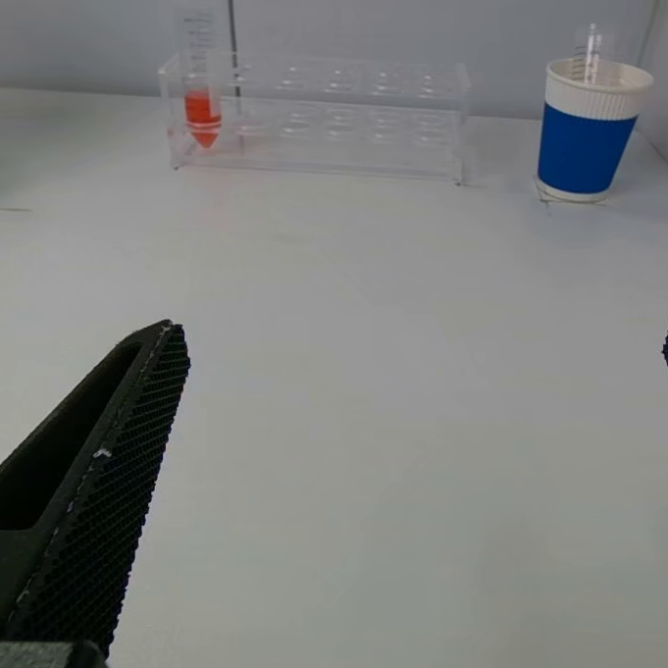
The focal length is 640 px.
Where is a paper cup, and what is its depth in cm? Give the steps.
Pixel: (589, 111)
Edge pixels: (587, 202), (599, 84)
Span in pixels = sqrt((599 - 587)^2 + (202 - 84)^2) = 119 px
Physical span: about 8.9 cm
Depth = focal length * physical span / span in pixels = 640 * 8.9 / 119 = 47.9 cm
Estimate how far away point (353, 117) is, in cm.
55.8
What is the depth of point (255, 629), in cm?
21.9
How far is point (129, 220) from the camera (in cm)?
44.2
